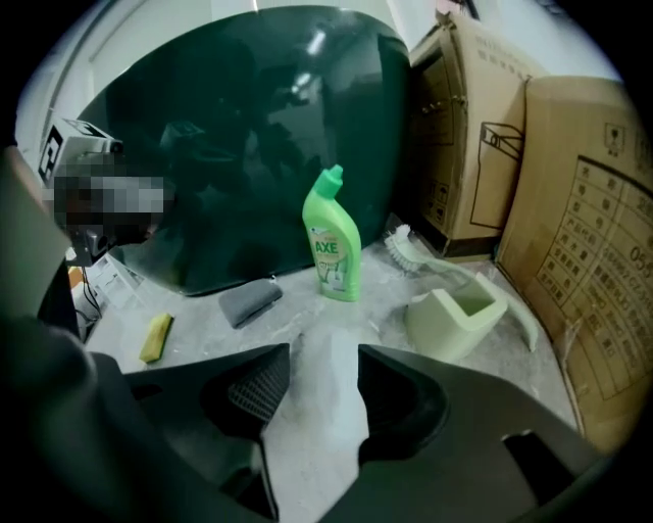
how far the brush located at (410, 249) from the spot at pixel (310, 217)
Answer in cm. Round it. A straight line from the brush located at (410, 249) to the spot at pixel (310, 217) would be 25 centimeters long.
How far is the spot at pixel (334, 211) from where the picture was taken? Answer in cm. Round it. The camera sees the spot at pixel (334, 211) at a depth of 20 centimeters.
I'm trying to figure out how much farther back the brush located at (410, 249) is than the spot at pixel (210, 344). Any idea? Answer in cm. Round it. Subtracting the depth of the spot at pixel (210, 344) from that of the brush located at (410, 249) gives 8 centimeters.
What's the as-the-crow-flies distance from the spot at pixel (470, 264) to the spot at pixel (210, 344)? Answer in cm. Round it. The distance of the spot at pixel (470, 264) from the spot at pixel (210, 344) is about 63 centimeters.
